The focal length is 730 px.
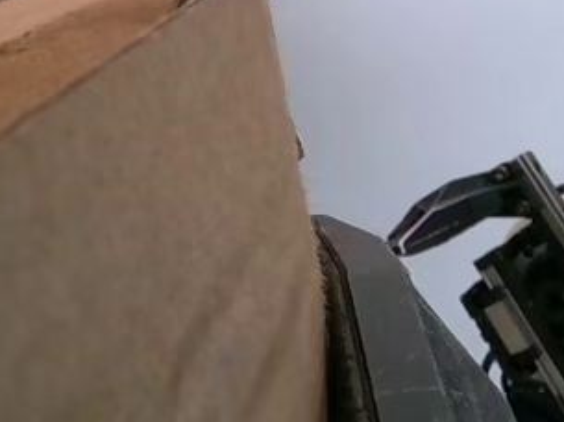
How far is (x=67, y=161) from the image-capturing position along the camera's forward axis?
52mm

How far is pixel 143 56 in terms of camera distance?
56 millimetres

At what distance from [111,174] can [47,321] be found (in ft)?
0.039

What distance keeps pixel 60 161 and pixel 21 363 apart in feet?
0.047

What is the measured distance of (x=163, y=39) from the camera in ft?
0.187

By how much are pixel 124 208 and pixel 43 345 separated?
0.012 metres

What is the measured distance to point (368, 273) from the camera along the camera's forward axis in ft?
0.256

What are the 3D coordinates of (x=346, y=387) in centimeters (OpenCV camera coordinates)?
(0.6, 1.6, 6.6)

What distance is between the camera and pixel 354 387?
66mm

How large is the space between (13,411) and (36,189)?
15 mm

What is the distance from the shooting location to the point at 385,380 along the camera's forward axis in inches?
2.60

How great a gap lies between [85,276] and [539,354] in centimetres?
23.2

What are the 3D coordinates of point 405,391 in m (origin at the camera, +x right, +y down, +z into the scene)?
(0.011, 0.016, 0.065)

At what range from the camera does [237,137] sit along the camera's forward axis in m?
0.061

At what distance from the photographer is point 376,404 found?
0.211ft

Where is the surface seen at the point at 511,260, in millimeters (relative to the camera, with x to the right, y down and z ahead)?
(79, 17, 260)

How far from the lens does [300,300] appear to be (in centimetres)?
6.5
